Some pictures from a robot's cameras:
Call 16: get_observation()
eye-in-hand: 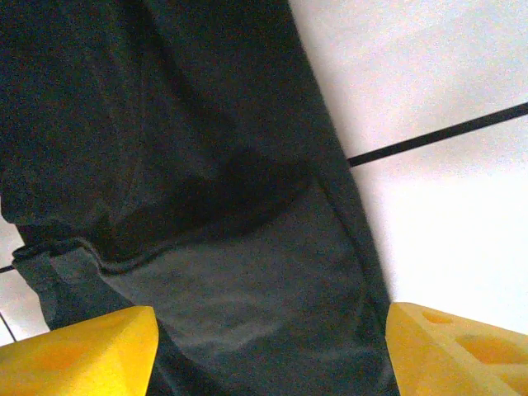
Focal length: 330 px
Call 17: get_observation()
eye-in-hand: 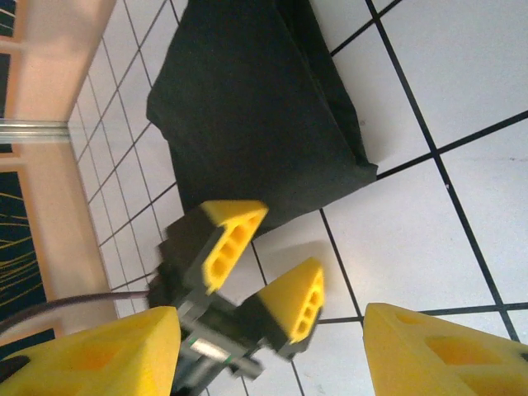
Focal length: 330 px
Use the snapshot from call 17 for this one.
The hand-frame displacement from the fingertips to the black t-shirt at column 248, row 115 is 1.7 cm to the left, 0.9 cm up and 23.5 cm forward.
